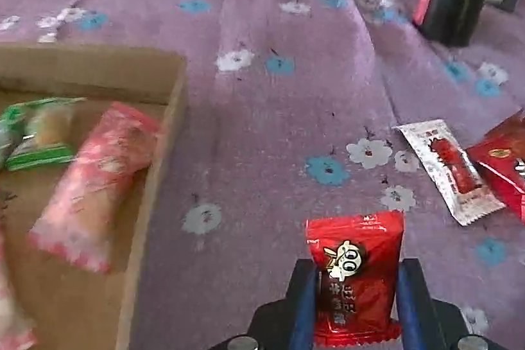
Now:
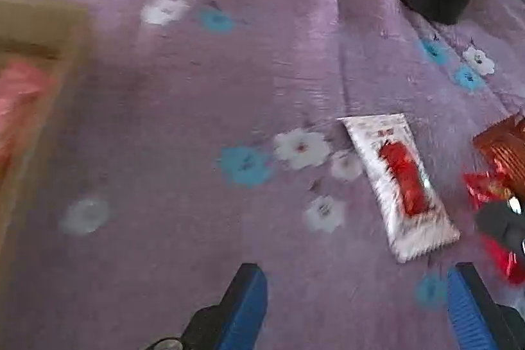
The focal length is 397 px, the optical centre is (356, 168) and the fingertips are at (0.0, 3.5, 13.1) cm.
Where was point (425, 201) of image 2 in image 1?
[472, 181]
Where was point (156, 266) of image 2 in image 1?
[269, 252]
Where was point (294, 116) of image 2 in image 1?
[358, 130]
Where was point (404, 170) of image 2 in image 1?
[452, 158]
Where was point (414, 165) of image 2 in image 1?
[458, 153]
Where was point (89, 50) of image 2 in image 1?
[185, 90]
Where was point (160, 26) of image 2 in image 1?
[234, 71]
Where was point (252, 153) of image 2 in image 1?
[331, 160]
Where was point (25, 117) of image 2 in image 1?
[134, 144]
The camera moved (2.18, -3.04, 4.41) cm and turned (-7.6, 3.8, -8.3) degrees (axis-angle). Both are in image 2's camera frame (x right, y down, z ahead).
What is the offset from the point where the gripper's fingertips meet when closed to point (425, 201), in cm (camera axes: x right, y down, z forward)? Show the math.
Match in image 1: (472, 181)
Lens distortion: small
Corrected for the turn = (472, 181) rotated by (7.6, -3.8, 8.3) degrees = (445, 143)
Shift in y = 143 - 201 = -58 px
Pixels from centre = 143 - 168 = -25 px
Depth = (focal length * move down - pixels from centre * move ahead) / shift = (397 * (-3.04) - (-25) * 4.41) / (-58) = (-1206.88 - (-110.25)) / (-58) = -1096.63 / (-58) = 18.9 cm
Right of the camera = (x - centre x) * depth / focal length = (425 - 356) * 18.9 / 397 = 3.3 cm
Down from the camera = (y - centre y) * depth / focal length = (201 - 168) * 18.9 / 397 = 1.6 cm
From the fingertips = (right, down, depth) - fingertips = (3.3, 1.6, 18.9) - (0.0, 3.5, 13.1) = (3.3, -1.9, 5.8) cm
Between the fingers? no
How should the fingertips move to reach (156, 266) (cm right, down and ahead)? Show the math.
Match in image 1: (269, 252)
Lens distortion: too large to triangulate
Depth by eye: about 13.7 cm
Right of the camera: about -7.8 cm
Down from the camera: about 3.8 cm
From the fingertips = (right, down, depth) - fingertips = (-7.8, 3.8, 13.7) - (0.0, 3.5, 13.1) = (-7.8, 0.3, 0.6) cm
Between the fingers? no
